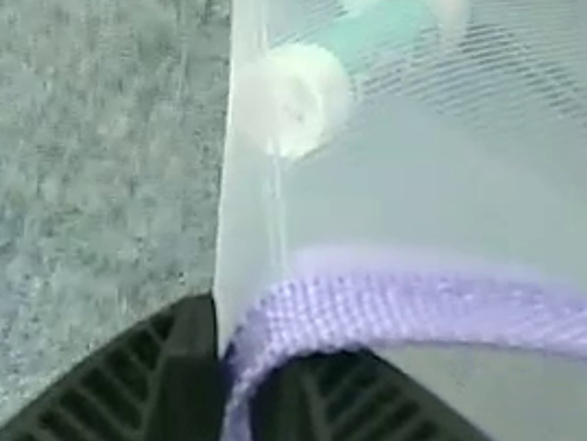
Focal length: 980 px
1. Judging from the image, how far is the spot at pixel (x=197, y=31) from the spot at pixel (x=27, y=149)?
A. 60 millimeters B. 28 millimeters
A. 60 millimeters
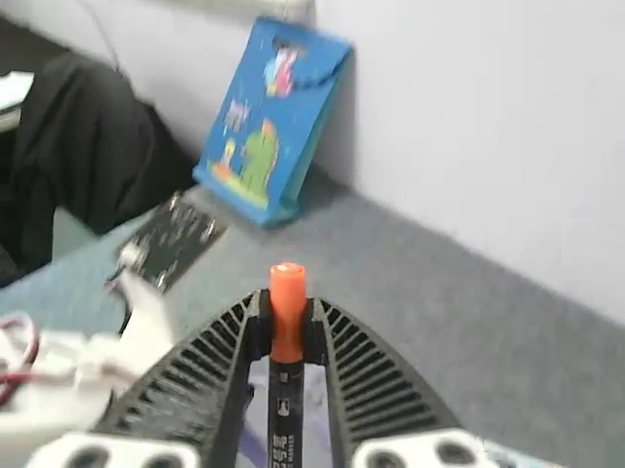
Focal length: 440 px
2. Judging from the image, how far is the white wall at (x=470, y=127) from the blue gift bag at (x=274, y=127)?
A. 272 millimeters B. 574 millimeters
A. 272 millimeters
